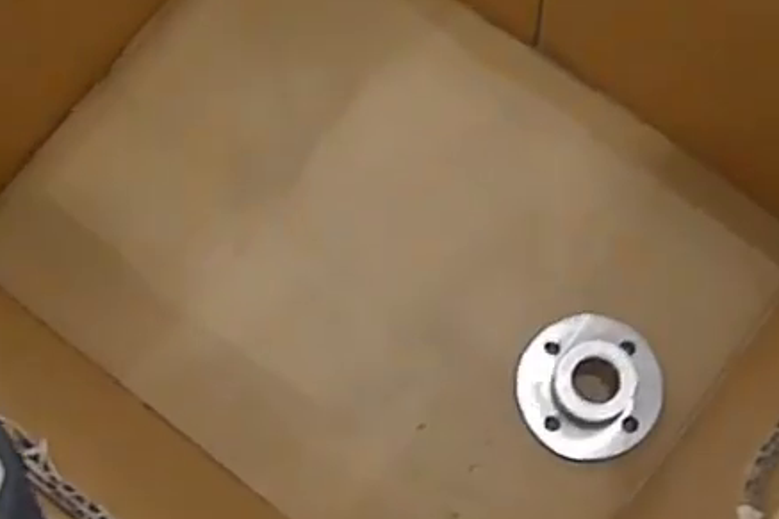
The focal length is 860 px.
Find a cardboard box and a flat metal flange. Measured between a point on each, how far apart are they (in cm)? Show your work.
Cardboard box: at (747, 0), depth: about 25.3 cm
Flat metal flange: at (587, 386), depth: about 34.0 cm
Gap in the image plane: about 12.3 cm
Depth gap = 34.0 - 25.3 = 8.7 cm
Straight-line distance = sqrt(gap in the image plane^2 + depth gap^2) = sqrt(12.3^2 + 8.7^2) = 15.1 cm
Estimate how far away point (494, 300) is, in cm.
34.8
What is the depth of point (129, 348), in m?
0.350
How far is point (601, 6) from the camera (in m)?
0.305
